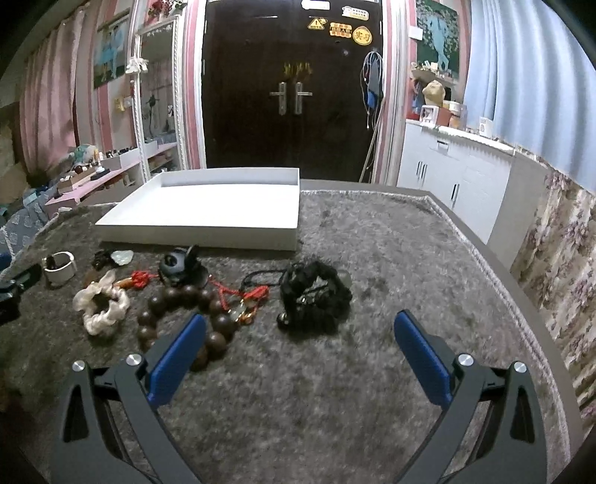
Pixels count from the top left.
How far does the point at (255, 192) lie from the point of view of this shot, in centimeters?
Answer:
~43.3 centimeters
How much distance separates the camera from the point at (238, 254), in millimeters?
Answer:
~277 millimeters
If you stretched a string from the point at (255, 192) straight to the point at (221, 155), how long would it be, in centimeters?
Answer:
~162.3 centimeters
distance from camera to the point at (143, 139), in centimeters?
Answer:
~134.2 centimeters
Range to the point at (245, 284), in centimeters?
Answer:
~23.5 centimeters
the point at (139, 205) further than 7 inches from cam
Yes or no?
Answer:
Yes
